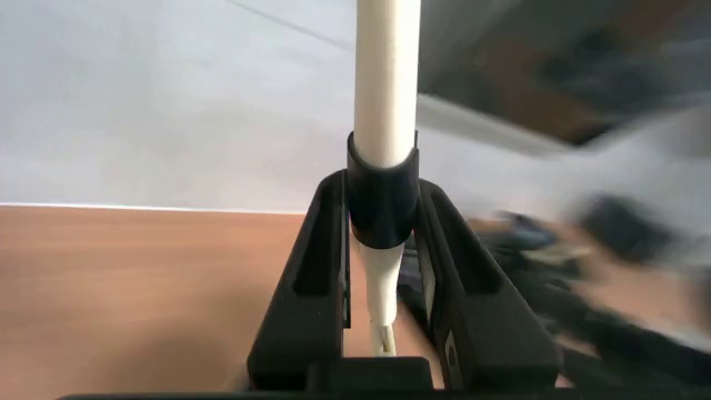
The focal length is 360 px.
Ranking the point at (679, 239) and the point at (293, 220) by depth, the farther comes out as the point at (679, 239).
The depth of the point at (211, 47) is 55.3 centimeters.
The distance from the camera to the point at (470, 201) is 127.0 centimeters.
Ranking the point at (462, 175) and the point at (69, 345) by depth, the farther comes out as the point at (462, 175).
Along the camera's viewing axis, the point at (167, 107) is 58.1 centimeters out.
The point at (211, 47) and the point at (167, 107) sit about 12.2 centimeters from each other.
